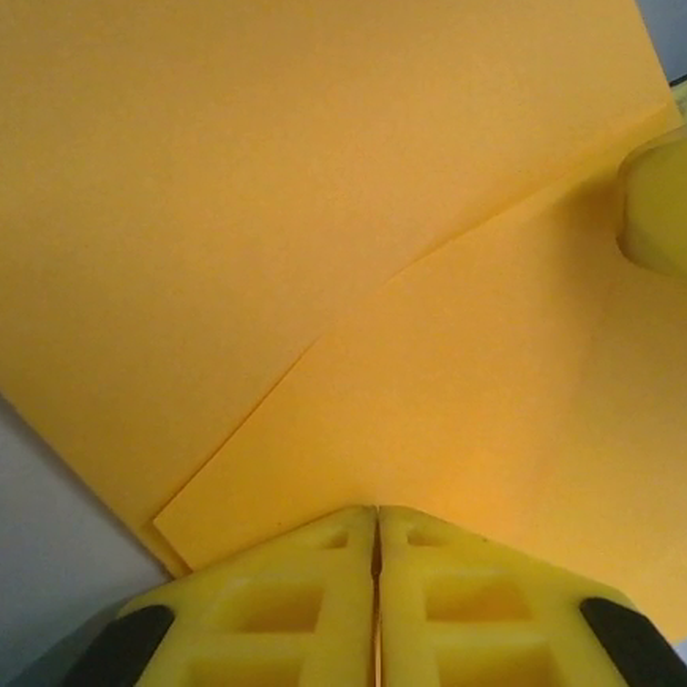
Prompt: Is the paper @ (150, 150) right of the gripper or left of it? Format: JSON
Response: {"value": "left"}

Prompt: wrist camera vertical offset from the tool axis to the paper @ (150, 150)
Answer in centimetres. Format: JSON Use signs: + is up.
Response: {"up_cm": 5.9}

